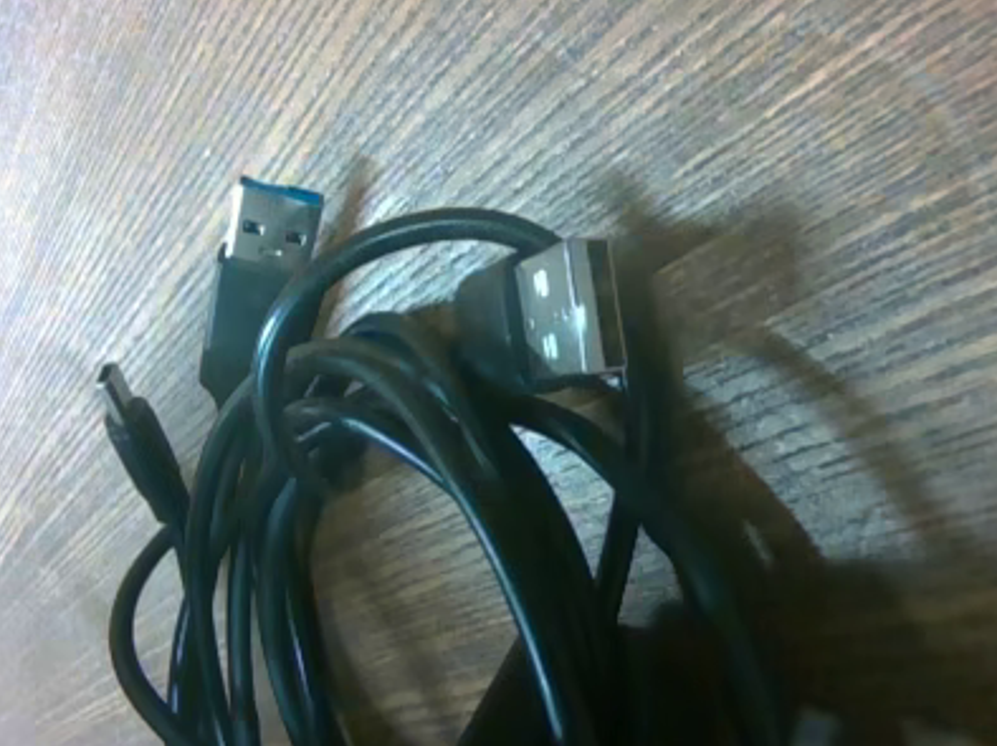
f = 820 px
Operator: What's the sideways direction that gets the gripper clear of the USB plug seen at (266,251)?
Robot: right
Operator: Which is it for the USB plug to reach the smaller connector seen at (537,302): farther from the camera, or closer to it?
Robot: closer
Operator: To bring the USB plug to the smaller connector, is the motion to the right or to the left in the image?
Robot: right
Operator: In the camera frame, which vertical direction should the end effector take to move toward the smaller connector: up or down?
Robot: up
